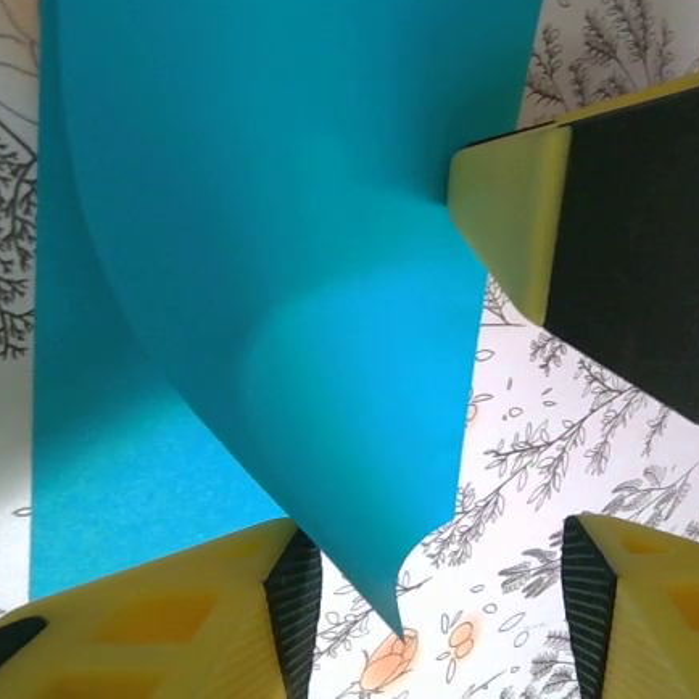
1. What vertical correction in the tool frame aligns the tool tip with the sheet at pixel (279, 200)?
Roughly 0.040 metres up.
2. Determine the left-right offset of the sheet at pixel (279, 200) from the fingertips.
0.030 metres left to line up with the sheet at pixel (279, 200).
3. Along the approach direction, how far is the sheet at pixel (279, 200) past the fingertips?
The sheet at pixel (279, 200): 0.044 metres.
